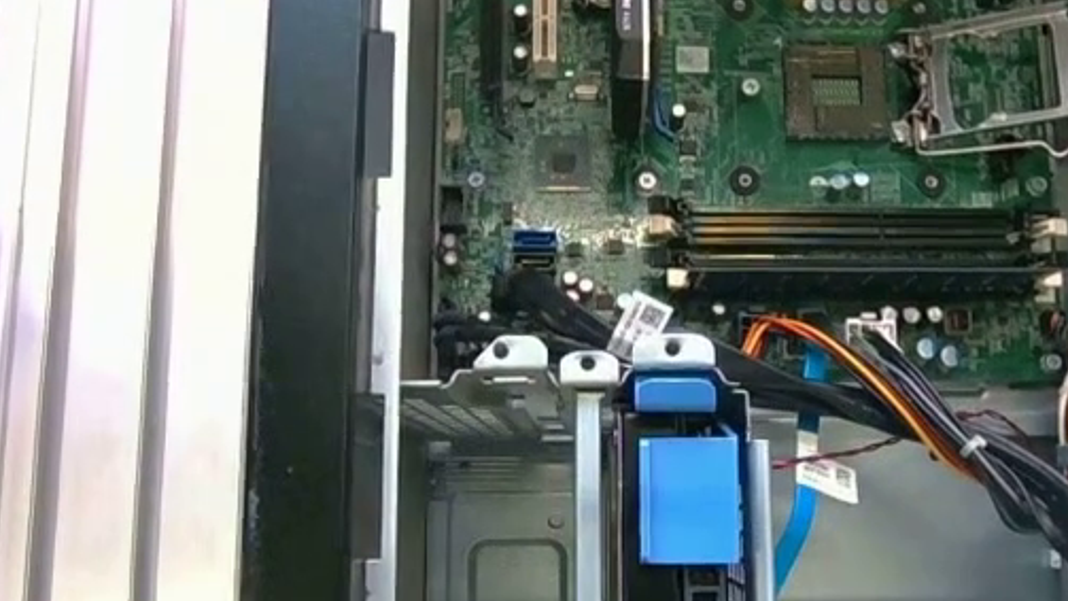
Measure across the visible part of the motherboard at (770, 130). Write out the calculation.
Actual span ≈ 23.5 cm
Edge pixels: (440, 130), (1041, 130)
Apparent span = 1041 - 440 = 601 px
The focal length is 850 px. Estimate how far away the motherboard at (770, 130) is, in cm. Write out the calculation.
Distance = focal length × actual span / apparent span = 850 × 23.5 / 601 = 33.2 cm
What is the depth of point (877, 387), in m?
0.27
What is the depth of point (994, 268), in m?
0.30
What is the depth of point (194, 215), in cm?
34.0
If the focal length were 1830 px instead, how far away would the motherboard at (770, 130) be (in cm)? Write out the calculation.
Distance = focal length × actual span / apparent span = 1830 × 23.5 / 601 = 71.6 cm
